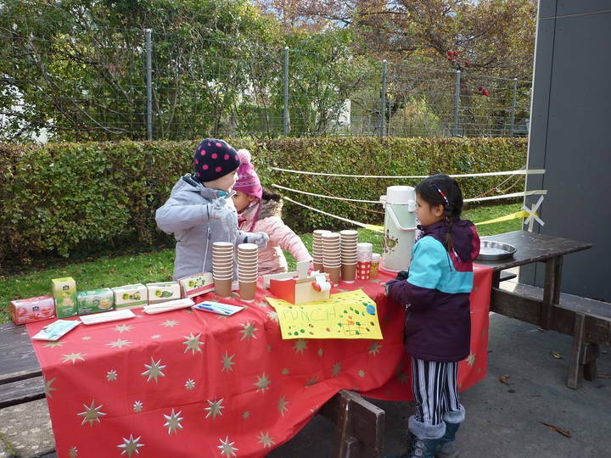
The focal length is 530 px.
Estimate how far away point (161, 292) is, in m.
2.453
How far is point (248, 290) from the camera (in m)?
2.512
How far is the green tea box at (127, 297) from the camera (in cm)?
239.6
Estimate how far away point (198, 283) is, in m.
2.543
